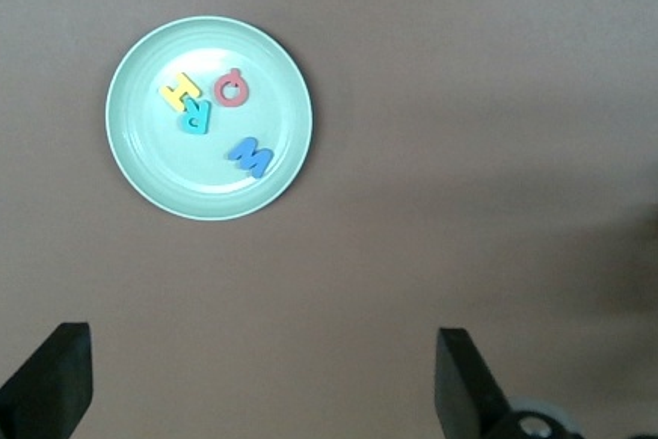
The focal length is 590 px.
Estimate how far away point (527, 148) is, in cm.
60.2
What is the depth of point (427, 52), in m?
0.587
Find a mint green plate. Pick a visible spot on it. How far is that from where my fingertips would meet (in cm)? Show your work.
Where the fingertips would meet: at (265, 357), depth ≈ 16.4 cm
Mint green plate: at (184, 171), depth ≈ 59.3 cm
Forward = object depth − fingertip depth = 59.3 − 16.4 = 42.9 cm
Right of the fingertips ≈ -10.8 cm
Down from the fingertips ≈ -2.7 cm
Total distance = √(forward² + right² + down²) = √(42.9² + (-10.8)² + (-2.7)²) = 44.3 cm
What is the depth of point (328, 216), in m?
0.610
